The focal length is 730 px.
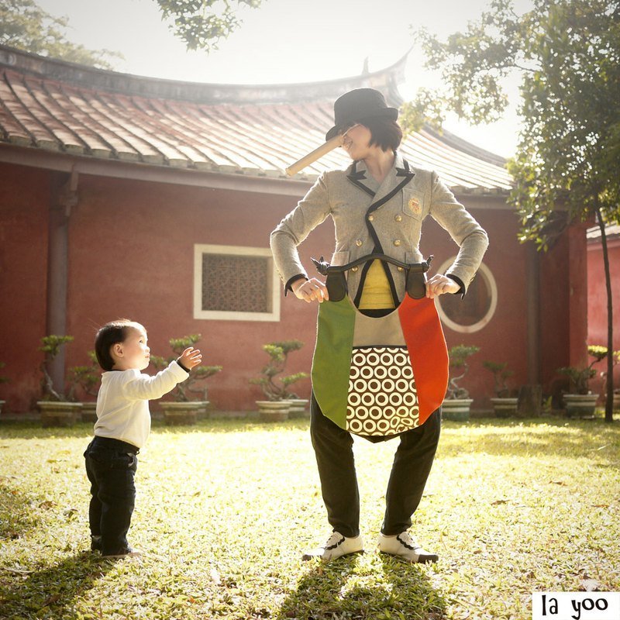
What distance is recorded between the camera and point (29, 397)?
352 inches

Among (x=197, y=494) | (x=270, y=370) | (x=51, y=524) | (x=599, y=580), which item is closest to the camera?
(x=599, y=580)

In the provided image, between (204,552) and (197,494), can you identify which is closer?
(204,552)

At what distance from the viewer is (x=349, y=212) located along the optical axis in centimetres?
284

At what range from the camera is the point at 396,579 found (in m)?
2.55

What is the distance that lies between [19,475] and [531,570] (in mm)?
3408

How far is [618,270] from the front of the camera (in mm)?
14484

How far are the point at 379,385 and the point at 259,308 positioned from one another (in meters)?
7.51

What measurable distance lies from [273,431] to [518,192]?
449 centimetres

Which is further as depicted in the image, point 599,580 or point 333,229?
point 333,229

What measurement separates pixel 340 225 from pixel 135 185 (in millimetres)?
7185

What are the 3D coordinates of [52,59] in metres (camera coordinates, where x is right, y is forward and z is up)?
(-4.15, 11.73, 4.04)

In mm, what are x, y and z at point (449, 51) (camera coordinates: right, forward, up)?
(1912, 9961, 3532)

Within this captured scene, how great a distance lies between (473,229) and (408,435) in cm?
84

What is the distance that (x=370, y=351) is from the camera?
8.74 feet

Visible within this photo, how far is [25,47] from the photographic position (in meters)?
21.9

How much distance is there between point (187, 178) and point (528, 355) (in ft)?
18.8

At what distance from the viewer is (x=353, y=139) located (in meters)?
2.87

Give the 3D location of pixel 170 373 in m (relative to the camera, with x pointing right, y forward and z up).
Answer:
(-0.54, 2.83, -0.25)

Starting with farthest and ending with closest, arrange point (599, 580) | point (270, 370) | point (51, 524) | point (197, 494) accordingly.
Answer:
point (270, 370) → point (197, 494) → point (51, 524) → point (599, 580)

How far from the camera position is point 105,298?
9320 mm

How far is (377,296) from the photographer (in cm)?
272
